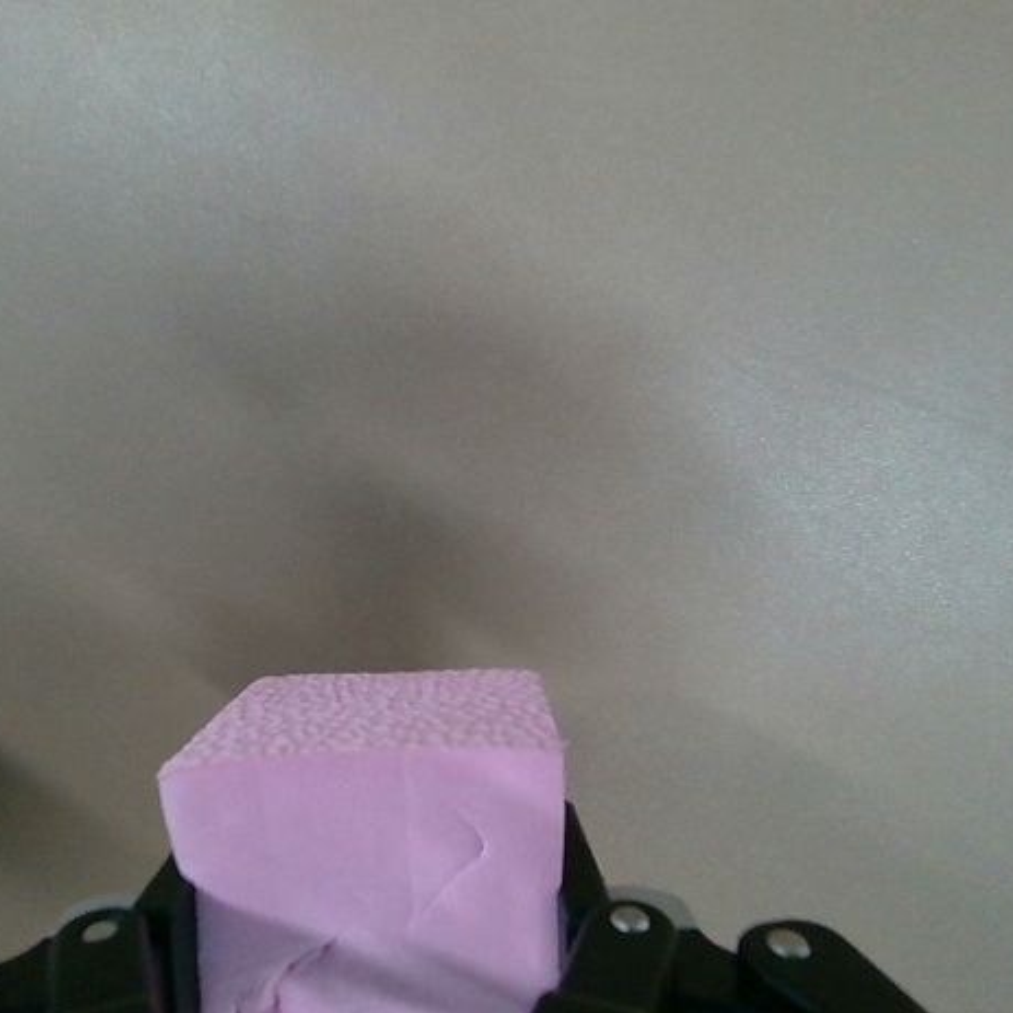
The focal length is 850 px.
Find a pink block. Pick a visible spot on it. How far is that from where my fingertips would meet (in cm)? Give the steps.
Where the fingertips would meet: pixel (389, 836), depth ≈ 16.4 cm
Pink block: pixel (364, 821), depth ≈ 12.3 cm
Ahead = object depth − fingertip depth = 12.3 − 16.4 = -4.1 cm
Right of the fingertips ≈ -0.1 cm
Down from the fingertips ≈ -1.7 cm
Distance = √(ahead² + right² + down²) = √((-4.1)² + (-0.1)² + (-1.7)²) = 4.4 cm
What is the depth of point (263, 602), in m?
0.278
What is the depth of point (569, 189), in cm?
24.1
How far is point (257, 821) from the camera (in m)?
0.123
